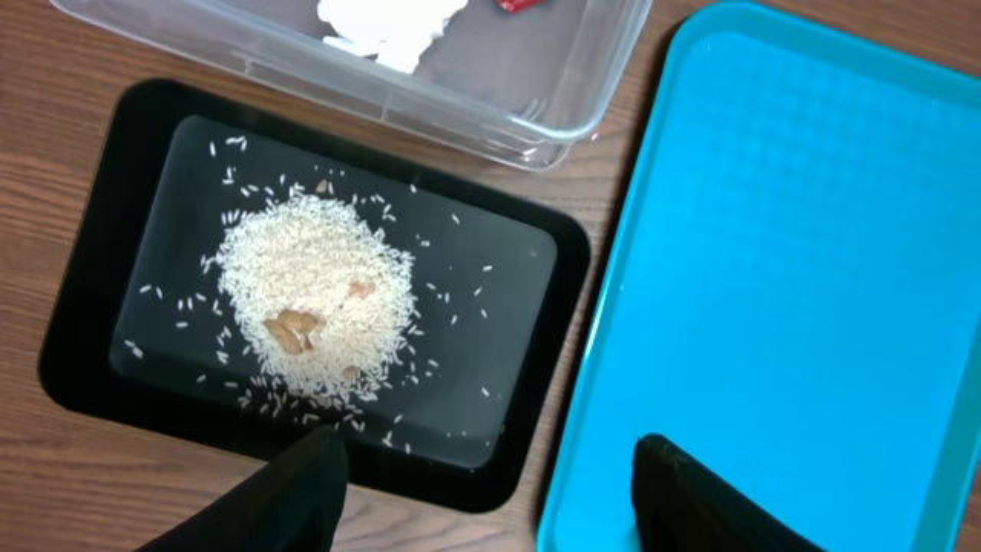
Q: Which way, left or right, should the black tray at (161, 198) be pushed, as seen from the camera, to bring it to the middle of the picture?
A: right
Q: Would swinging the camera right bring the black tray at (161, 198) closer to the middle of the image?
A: no
